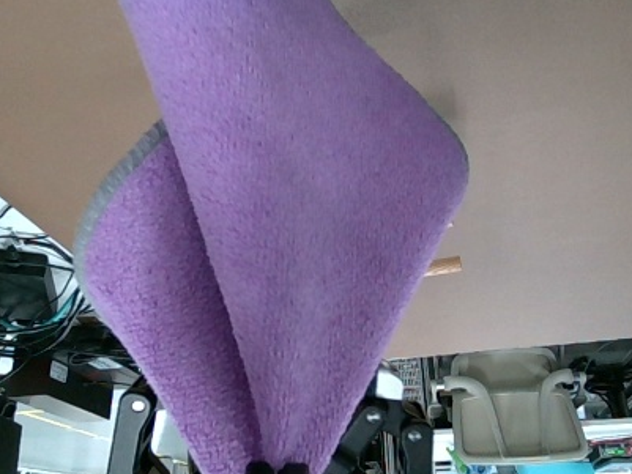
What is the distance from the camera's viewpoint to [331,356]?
17.4 cm

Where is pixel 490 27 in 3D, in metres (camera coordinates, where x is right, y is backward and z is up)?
(0.135, -0.477, 0.161)

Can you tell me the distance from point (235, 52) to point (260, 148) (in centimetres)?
3.2

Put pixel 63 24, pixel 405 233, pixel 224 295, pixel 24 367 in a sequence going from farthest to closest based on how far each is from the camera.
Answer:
pixel 24 367 → pixel 63 24 → pixel 405 233 → pixel 224 295

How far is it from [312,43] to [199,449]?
5.38 inches

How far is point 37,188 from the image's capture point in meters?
0.667

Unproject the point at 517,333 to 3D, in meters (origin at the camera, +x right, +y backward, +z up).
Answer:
(0.356, -1.066, -0.170)

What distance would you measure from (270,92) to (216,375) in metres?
0.090

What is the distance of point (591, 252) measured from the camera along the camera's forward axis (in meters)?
0.805

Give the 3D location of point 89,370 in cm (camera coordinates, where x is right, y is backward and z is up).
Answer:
(-44.5, -118.2, -26.3)

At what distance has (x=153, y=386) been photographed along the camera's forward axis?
0.177 metres

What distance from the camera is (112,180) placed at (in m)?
0.191

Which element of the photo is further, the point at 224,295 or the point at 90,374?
the point at 90,374

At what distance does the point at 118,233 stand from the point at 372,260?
0.256 feet

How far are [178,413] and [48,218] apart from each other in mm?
626

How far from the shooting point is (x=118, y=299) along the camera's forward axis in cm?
18.1

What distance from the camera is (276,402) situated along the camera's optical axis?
164 millimetres

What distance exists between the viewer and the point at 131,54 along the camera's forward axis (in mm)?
502

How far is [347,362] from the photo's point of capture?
0.175 metres

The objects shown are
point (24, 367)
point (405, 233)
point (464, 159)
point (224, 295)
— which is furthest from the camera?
point (24, 367)

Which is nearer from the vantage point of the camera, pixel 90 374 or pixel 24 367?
pixel 24 367

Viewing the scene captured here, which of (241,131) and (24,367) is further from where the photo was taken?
(24,367)

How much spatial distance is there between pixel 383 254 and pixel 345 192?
0.077ft
